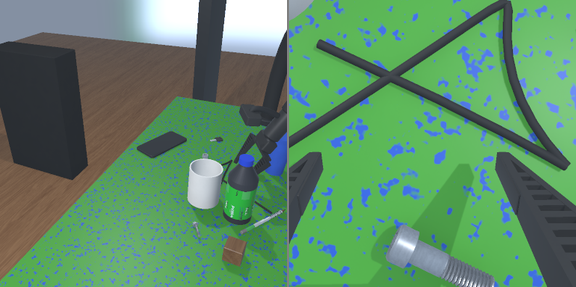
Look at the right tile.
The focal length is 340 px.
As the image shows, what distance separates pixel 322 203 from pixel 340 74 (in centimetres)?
6.8

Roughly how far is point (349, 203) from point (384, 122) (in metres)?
0.045

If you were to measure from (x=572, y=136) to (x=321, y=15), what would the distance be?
0.487 ft

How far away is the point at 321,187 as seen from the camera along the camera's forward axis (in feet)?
0.562

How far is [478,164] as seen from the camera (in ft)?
0.592

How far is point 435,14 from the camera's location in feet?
0.600

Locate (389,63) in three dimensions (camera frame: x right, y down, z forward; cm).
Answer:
(-2.3, -4.2, 17.9)

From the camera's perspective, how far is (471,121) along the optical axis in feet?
0.586

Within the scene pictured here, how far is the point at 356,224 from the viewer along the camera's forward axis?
17.2 centimetres

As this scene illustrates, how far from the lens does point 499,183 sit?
7.13 inches

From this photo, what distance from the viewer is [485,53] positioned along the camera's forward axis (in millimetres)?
184

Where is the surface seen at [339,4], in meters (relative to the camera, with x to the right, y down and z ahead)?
(-0.049, -0.074, 0.178)

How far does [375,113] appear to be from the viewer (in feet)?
0.578

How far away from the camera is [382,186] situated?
174 millimetres

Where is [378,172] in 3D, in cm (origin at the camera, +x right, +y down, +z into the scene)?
(-2.8, 1.5, 17.5)
